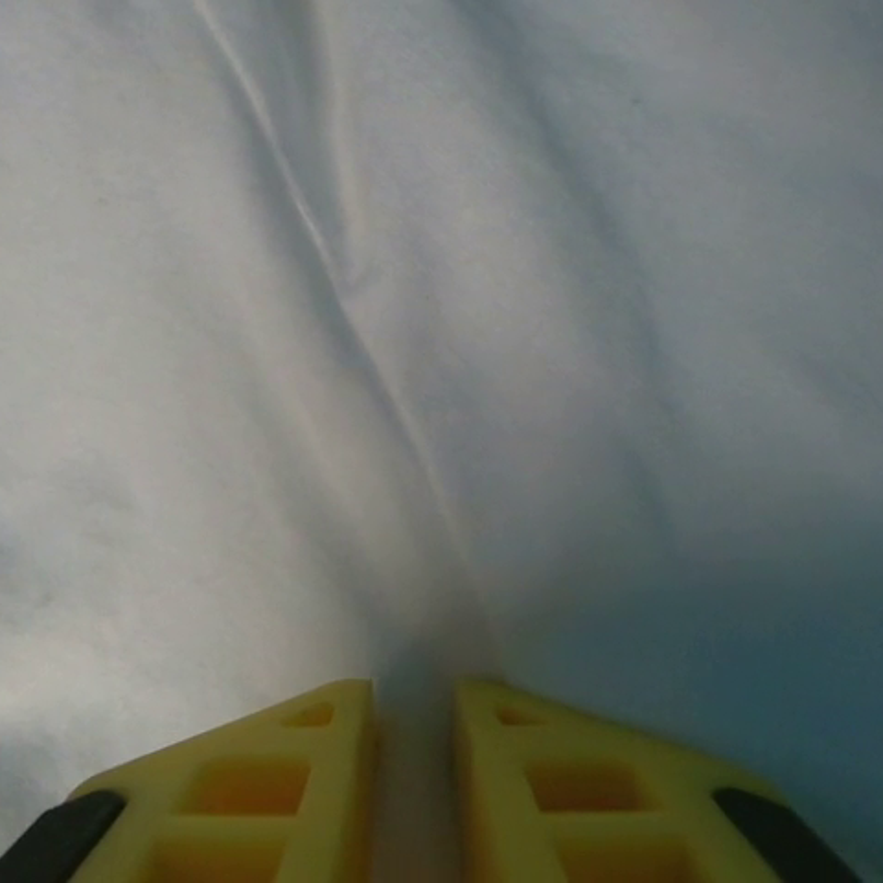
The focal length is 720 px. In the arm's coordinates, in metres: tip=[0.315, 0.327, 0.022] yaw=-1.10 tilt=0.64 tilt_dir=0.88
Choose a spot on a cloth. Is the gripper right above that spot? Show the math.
Cloth: at (278, 348)
Where the gripper would land: (412, 716)
Gap right in the image ≈ -0.018 m
Gap up in the image ≈ 0.049 m
Image right, in the arm's axes = (cos(yaw), sin(yaw)) = (cos(-1.10), sin(-1.10)) = (0.454, -0.891)
Image up, in the arm's axes = (-sin(yaw), cos(yaw)) = (0.891, 0.454)
Move = gap right × image right + gap up × image up = -0.018 × (0.454, -0.891) + 0.049 × (0.891, 0.454) = (0.035, 0.038) m
New position = tip + move = (0.315, 0.327) + (0.035, 0.038) = (0.350, 0.365) m
Length of the move = √(0.035² + 0.038²) = 0.052 m
Lined up (within 0.02 m)? 0.052 ≥ 0.02, so no
